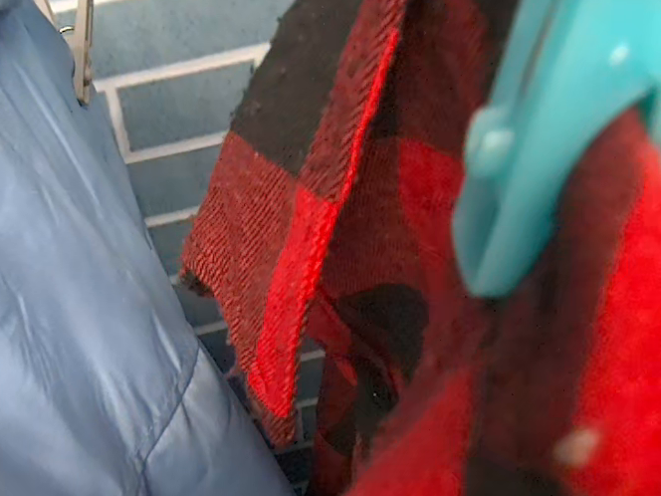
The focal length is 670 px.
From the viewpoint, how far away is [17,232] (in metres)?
0.17

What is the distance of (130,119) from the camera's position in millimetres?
417

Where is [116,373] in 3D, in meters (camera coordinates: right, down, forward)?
(-0.065, 0.035, 0.192)

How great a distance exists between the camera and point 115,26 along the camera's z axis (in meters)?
0.40

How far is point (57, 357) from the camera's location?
0.559 feet

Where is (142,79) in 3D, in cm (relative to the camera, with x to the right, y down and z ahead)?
(-11.3, -8.8, 41.1)

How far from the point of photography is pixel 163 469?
20.0 cm

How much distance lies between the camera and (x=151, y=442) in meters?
0.20

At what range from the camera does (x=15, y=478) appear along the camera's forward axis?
139mm

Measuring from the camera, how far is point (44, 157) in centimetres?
19.9

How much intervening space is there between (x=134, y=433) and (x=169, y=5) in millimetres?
276

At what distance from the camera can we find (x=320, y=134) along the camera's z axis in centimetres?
11.6

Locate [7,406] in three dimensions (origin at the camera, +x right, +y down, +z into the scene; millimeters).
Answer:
(-76, 34, 144)
